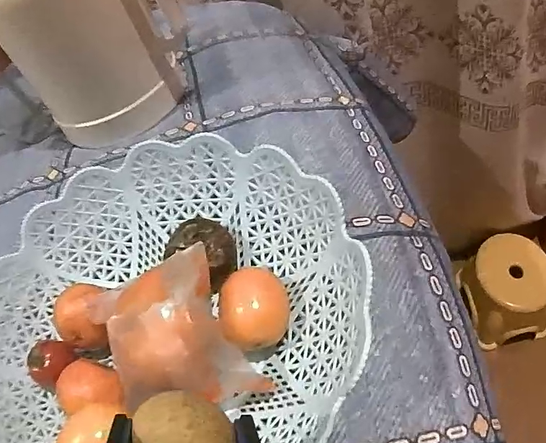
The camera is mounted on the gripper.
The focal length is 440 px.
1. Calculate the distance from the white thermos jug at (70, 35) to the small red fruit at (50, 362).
Somewhere around 9.3 in.
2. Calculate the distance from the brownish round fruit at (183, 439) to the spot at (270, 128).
Somewhere around 10.3 in.
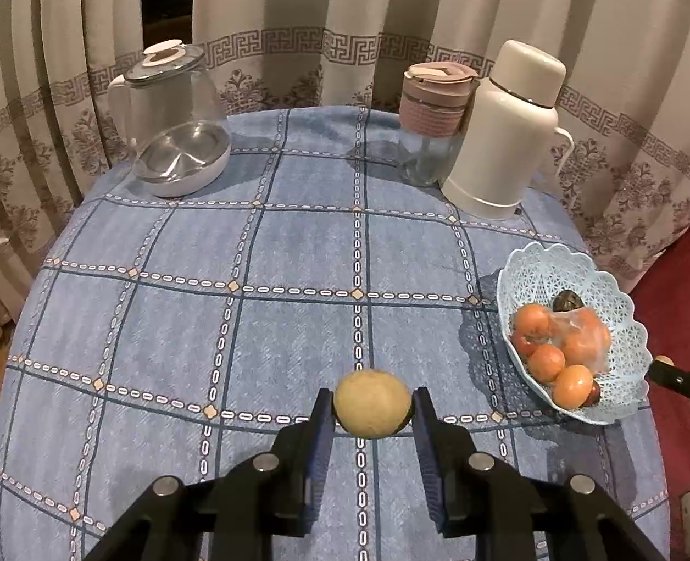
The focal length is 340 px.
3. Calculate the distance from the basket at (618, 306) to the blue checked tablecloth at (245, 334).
Somewhere around 16.8 in.
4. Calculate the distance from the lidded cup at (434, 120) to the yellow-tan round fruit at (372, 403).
Somewhere around 14.5 in.
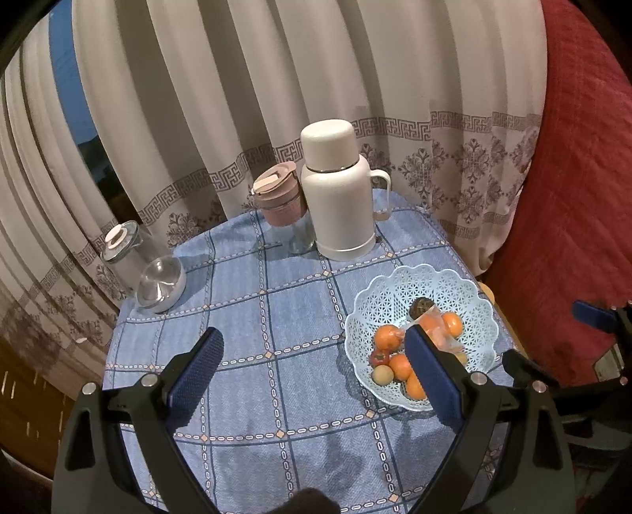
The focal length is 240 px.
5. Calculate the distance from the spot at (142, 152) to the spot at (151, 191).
Somewhere around 4.1 in.
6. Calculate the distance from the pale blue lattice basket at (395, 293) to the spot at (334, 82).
Somewhere around 17.2 in.
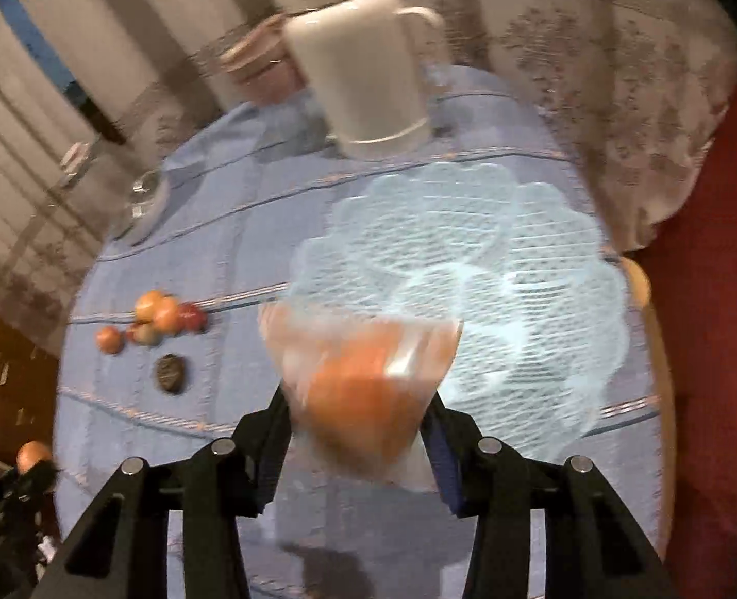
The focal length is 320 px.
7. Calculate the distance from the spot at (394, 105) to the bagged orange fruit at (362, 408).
Somewhere around 11.3 in.
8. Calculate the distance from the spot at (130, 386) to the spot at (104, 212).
Somewhere around 15.5 in.
